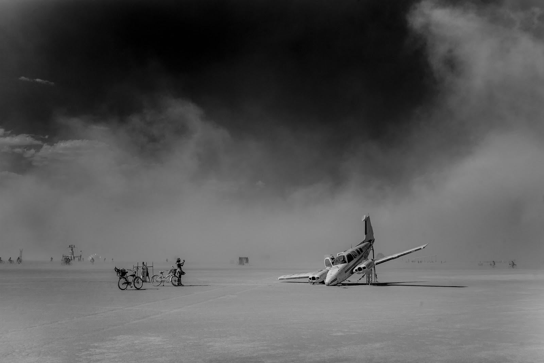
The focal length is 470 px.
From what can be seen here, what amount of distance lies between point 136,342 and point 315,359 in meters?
5.08

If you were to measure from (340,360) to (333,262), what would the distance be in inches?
1052

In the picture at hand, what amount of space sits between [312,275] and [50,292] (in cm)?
1956

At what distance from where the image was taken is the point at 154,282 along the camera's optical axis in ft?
123

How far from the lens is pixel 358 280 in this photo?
129 ft

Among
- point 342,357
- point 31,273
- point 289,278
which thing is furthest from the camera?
point 31,273

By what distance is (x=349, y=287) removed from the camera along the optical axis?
3447cm

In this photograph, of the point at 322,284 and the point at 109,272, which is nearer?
the point at 322,284

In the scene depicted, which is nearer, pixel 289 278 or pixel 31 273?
pixel 289 278

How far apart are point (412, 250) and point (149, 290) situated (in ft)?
70.7

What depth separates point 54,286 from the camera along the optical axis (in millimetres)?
35812

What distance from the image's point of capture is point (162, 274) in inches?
1467

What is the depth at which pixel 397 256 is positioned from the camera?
4012 cm

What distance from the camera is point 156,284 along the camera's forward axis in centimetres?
3959

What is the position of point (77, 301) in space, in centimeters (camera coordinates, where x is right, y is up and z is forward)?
(-1002, -617, 2420)

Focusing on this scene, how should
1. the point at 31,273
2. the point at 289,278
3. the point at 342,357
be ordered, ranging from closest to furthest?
1. the point at 342,357
2. the point at 289,278
3. the point at 31,273

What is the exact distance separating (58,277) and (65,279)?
7482mm

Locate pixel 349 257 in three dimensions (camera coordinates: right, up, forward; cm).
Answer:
(595, -591, 3628)

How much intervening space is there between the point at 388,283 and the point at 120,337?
29934 millimetres

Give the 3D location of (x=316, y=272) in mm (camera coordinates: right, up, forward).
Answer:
(3717, -7722, 39625)

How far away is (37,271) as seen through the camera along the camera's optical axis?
71750 mm

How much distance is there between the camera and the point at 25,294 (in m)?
28.6
